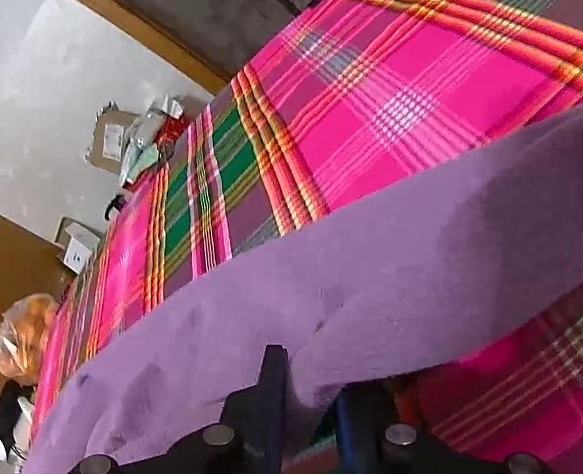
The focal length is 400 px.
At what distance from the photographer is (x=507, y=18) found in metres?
0.154

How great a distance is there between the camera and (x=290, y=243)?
0.177 m

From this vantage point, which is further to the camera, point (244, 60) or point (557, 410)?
point (244, 60)

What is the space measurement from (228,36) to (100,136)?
684 mm

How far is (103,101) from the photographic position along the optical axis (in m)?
1.310

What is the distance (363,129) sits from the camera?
7.70 inches

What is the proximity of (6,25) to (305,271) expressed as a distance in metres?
1.546

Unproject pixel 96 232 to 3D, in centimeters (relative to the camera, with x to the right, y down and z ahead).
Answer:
(-84.8, -2.5, 160.7)

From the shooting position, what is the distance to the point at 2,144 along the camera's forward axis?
126.6 centimetres

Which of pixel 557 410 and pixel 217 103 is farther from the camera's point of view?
pixel 217 103

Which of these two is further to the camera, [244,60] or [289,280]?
[244,60]

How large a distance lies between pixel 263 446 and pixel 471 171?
0.107m

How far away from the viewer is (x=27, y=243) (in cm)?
145.5

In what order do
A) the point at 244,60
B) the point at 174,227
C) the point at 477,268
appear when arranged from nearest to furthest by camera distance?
the point at 477,268
the point at 174,227
the point at 244,60

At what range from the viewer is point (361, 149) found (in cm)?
18.9

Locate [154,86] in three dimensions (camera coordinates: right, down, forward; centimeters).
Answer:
(-49.7, -54.4, 133.0)

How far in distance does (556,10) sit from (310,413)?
0.632 feet

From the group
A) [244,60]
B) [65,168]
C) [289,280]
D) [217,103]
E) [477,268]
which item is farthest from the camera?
[244,60]

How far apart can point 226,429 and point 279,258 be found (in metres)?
0.106

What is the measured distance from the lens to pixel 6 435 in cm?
85.8

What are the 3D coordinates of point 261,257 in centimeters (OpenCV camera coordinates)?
(-1.4, 1.0, 18.8)

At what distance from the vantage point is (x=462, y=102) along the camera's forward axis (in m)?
0.153

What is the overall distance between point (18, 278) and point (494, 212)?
64.97 inches
